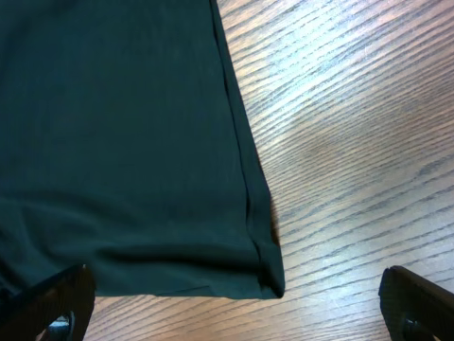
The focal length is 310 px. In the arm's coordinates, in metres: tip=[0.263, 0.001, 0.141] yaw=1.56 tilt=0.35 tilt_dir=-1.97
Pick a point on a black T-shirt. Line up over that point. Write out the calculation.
Black T-shirt: pixel (99, 173)
Spot straight below the gripper: (302, 160)
Offset right in the image ≈ -0.194 m
Offset up in the image ≈ -0.031 m
Image right, in the arm's axes = (cos(yaw), sin(yaw)) = (cos(1.56), sin(1.56)) = (0.011, 1.000)
Image up, in the arm's axes = (-sin(yaw), cos(yaw)) = (-1.000, 0.011)
Move = offset right × image right + offset up × image up = -0.194 × (0.011, 1.000) + (-0.031) × (-1.000, 0.011) = (0.029, -0.194) m
Target = tip + move = (0.263, 0.001) + (0.029, -0.194) = (0.292, -0.193) m
Distance to move = √(0.029² + (-0.194)²) = 0.196 m
Already lined up (within 0.02 m)? 0.196 ≥ 0.02, so no
